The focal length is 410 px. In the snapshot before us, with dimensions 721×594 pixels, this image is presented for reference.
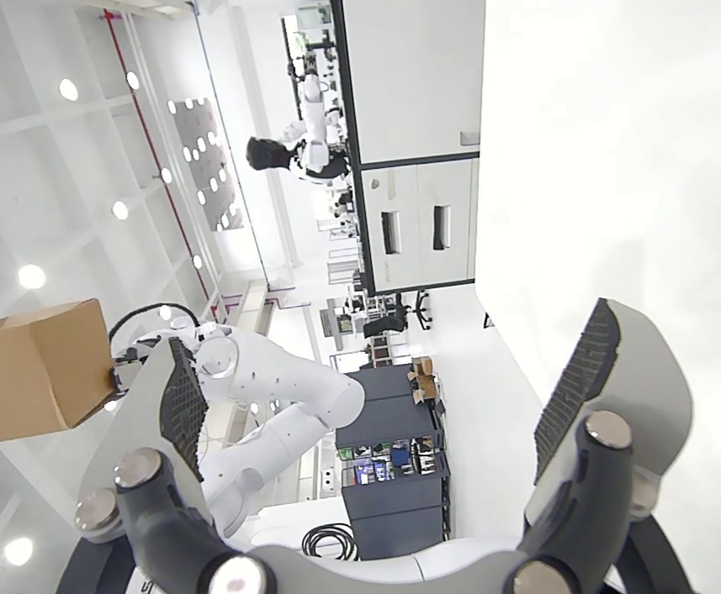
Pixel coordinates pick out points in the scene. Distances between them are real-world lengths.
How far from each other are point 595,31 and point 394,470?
426.0cm

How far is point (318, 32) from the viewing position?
524.9 centimetres

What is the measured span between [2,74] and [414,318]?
171.57 inches

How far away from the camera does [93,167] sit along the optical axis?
4723 mm

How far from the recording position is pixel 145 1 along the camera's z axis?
4.930m

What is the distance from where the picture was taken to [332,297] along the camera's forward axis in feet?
19.082

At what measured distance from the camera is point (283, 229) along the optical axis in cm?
607.2

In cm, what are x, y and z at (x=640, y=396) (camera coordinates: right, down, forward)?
(5.6, 2.0, 7.5)

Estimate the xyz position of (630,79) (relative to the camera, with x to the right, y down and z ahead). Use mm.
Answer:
(215, -177, 302)

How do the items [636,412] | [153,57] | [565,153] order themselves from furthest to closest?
1. [153,57]
2. [565,153]
3. [636,412]

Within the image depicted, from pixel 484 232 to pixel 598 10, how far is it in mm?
404

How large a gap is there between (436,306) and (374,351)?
3.421 feet

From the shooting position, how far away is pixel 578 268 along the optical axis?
0.415 m

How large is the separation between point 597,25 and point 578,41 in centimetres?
3.3

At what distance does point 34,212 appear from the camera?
3.946 m

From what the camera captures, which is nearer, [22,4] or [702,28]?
[702,28]

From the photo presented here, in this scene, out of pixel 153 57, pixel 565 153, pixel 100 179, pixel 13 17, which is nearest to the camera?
pixel 565 153

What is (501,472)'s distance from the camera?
100.56 inches

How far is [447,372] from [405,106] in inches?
131.73

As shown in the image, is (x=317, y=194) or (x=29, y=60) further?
(x=317, y=194)

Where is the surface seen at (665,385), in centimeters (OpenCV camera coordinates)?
(6.3, 1.8, 7.6)

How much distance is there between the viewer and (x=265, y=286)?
6251mm

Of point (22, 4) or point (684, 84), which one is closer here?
point (684, 84)
